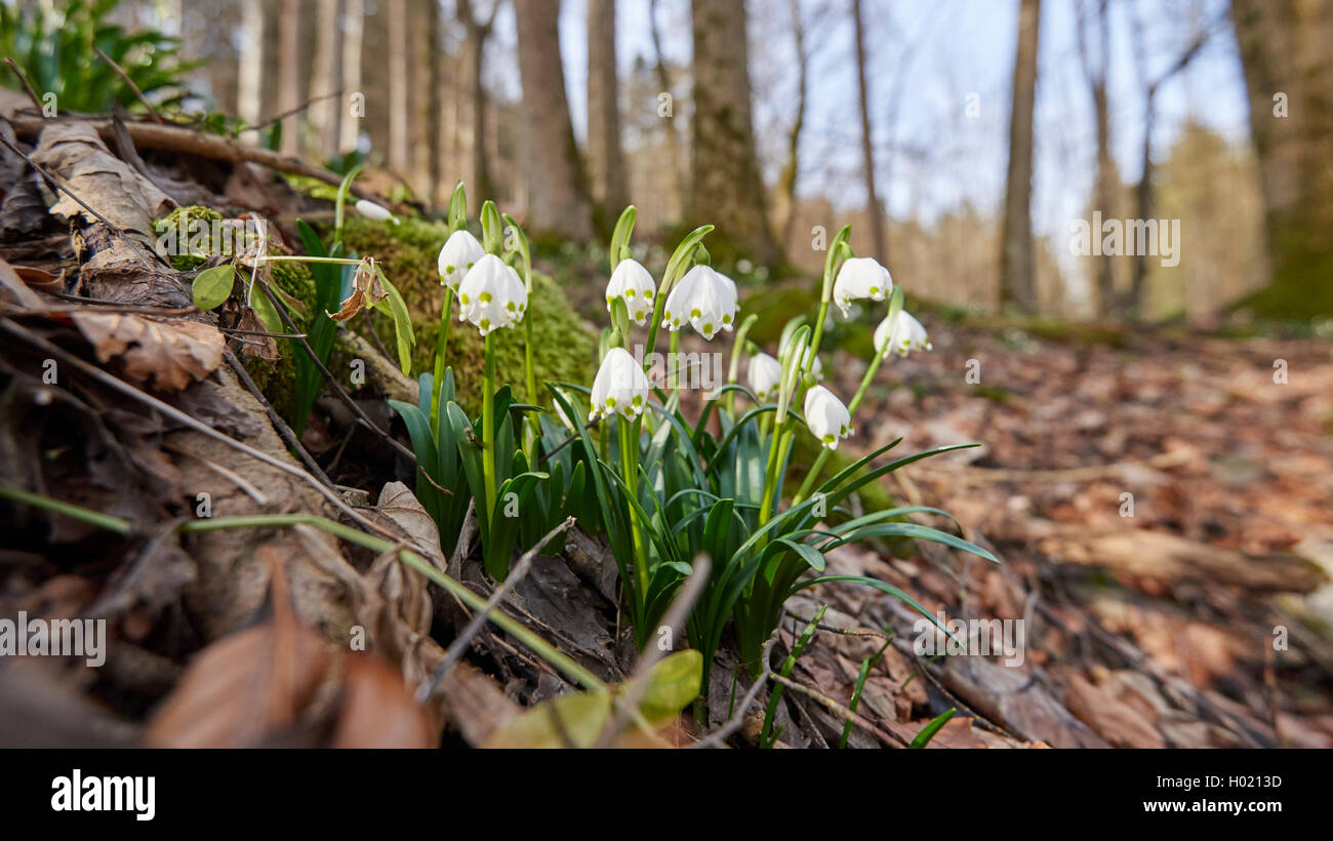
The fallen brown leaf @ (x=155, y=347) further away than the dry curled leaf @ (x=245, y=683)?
Yes.

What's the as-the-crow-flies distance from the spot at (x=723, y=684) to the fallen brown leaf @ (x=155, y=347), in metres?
0.277 m.

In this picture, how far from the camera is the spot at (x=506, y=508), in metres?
0.361 m.

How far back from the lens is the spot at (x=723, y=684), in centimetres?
39.3 cm.

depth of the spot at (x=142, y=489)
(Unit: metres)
0.258 m.

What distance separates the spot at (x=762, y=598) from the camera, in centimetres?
38.3 cm.

